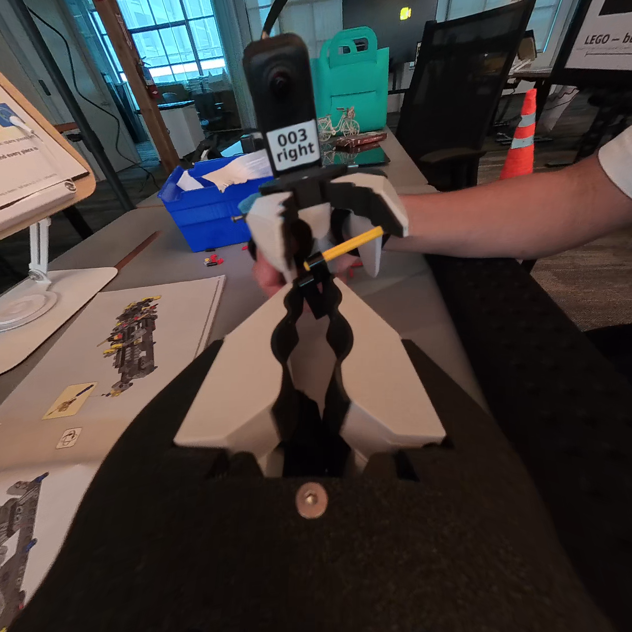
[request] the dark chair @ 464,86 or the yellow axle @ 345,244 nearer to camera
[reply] the yellow axle
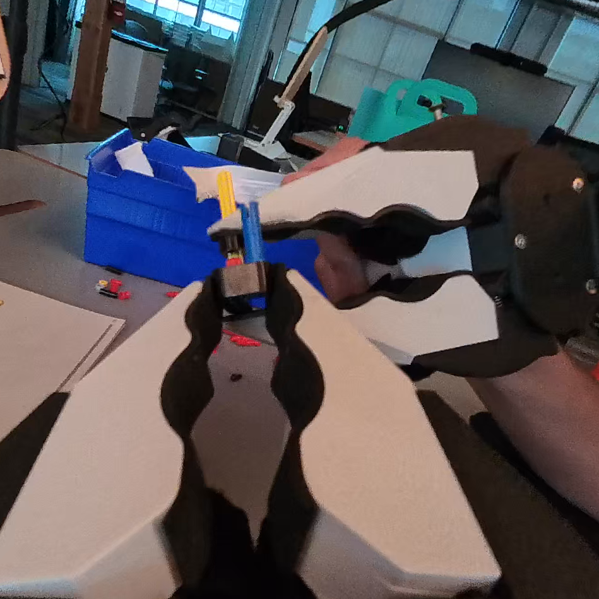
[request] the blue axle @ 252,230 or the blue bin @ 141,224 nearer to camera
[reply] the blue axle
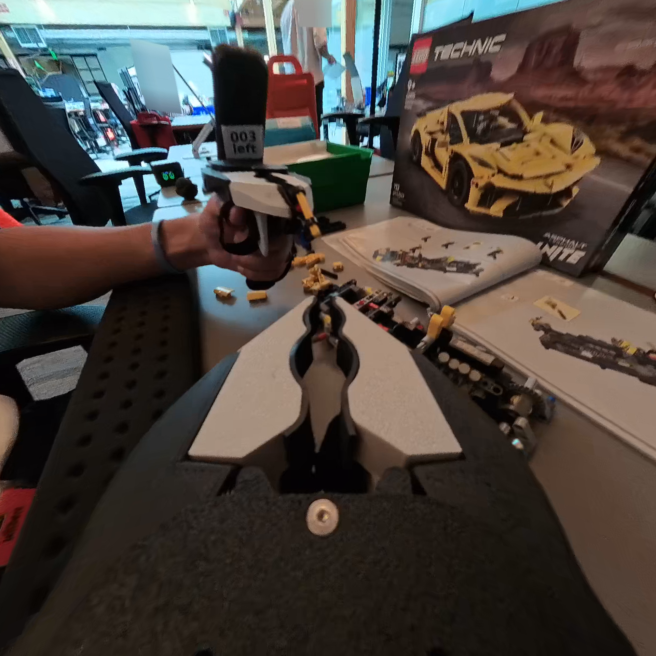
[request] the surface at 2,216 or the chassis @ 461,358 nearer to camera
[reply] the chassis @ 461,358
